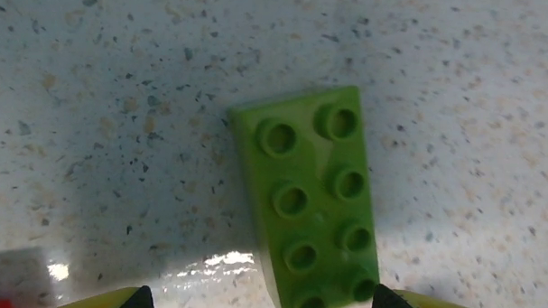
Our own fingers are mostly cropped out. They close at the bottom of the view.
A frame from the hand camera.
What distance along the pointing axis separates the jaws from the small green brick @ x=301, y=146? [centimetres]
The small green brick @ x=301, y=146: 1.4 centimetres.

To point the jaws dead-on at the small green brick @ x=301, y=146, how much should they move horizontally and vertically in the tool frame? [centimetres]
It's 0.9 centimetres right and 4.0 centimetres up in the gripper's frame.

